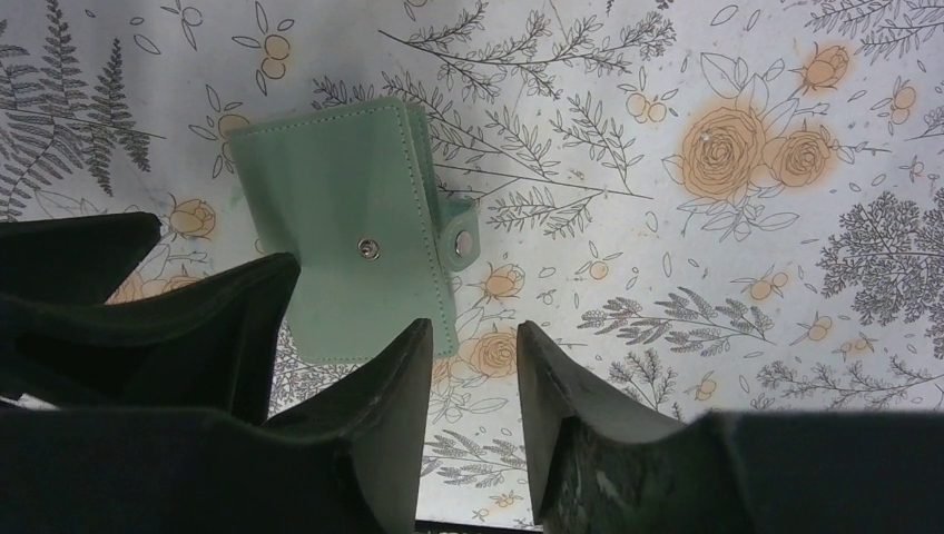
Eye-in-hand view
Which way must you shift to be aligned with the card holder seen at 335,172: left or right?
(A) right
(B) left
(B) left
How far forward must the end effector still travel before its fingertips draw level with the card holder seen at 335,172?
(A) 5.9 cm
(B) 11.9 cm
(A) 5.9 cm
